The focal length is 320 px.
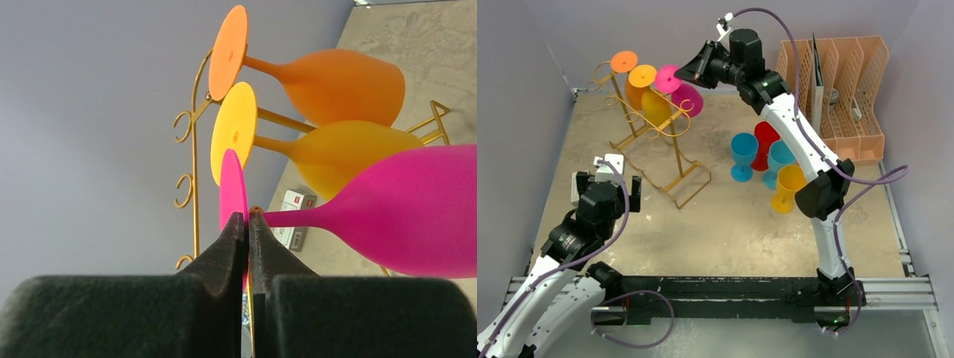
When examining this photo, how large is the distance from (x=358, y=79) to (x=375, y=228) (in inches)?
6.79

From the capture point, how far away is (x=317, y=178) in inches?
10.05

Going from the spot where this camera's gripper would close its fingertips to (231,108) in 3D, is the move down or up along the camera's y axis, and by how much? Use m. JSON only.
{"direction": "up", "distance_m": 0.070}

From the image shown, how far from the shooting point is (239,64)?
0.246m

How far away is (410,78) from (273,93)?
0.867ft

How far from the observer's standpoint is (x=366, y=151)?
250mm

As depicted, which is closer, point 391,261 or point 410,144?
point 391,261

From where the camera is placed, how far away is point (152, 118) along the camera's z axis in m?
0.596

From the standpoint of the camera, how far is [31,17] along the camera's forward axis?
18.67 inches

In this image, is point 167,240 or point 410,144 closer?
point 410,144

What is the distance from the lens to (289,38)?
644 mm

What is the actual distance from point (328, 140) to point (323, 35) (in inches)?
20.03

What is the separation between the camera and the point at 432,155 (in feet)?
0.549

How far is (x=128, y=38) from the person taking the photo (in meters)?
0.534

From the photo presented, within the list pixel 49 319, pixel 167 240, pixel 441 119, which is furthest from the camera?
pixel 167 240

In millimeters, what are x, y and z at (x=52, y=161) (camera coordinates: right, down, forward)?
(-314, -28, 555)

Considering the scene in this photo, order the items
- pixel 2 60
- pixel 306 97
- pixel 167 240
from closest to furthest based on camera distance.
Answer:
1. pixel 306 97
2. pixel 2 60
3. pixel 167 240

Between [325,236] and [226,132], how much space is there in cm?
40.0

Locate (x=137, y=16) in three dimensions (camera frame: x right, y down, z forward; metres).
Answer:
(-0.162, -0.261, 0.527)

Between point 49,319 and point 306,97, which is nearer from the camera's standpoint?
point 49,319

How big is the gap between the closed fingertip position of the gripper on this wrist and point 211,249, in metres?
0.053

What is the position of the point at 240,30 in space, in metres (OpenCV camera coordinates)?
(0.002, -0.115, 0.251)

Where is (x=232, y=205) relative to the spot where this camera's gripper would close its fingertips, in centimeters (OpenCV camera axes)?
(-0.7, -0.4, 1.5)

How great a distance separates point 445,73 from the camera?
453mm

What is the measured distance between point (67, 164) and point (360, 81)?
49.4 centimetres

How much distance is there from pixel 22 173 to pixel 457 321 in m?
0.638

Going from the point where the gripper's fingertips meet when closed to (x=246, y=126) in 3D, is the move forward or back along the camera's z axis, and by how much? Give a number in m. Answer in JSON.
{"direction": "forward", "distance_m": 0.070}
